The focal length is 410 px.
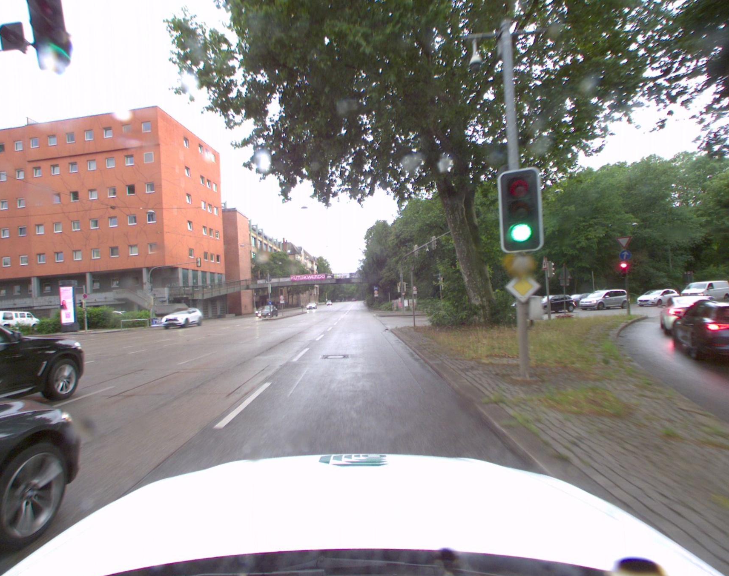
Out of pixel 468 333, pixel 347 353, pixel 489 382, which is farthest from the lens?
pixel 468 333

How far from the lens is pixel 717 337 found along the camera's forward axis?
945 centimetres

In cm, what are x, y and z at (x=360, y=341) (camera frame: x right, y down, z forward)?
(-21, 205, 1593)

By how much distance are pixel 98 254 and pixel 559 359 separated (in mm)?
59596

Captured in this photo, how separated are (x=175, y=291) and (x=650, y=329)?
5317 centimetres

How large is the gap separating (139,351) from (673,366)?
52.4 feet

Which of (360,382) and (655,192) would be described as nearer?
(360,382)

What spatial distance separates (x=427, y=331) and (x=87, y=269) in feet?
175

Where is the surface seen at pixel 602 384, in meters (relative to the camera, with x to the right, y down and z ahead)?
(3.69, 1.50, 6.59)

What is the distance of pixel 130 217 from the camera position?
173 ft

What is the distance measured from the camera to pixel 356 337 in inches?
689

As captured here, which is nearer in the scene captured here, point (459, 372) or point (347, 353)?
point (459, 372)

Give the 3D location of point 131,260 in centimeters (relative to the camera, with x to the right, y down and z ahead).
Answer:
(-3050, -351, 5258)

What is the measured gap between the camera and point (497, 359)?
912 centimetres

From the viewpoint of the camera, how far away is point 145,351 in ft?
48.9

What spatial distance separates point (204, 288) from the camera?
180ft

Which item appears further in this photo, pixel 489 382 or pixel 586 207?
pixel 586 207

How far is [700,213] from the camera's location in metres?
64.4

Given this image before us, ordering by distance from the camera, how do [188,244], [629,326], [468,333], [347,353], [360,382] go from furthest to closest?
1. [188,244]
2. [629,326]
3. [468,333]
4. [347,353]
5. [360,382]

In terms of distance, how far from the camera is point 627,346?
12.5 metres

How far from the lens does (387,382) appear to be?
7.69 meters

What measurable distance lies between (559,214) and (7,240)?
244 ft

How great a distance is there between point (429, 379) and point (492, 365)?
4.81 ft
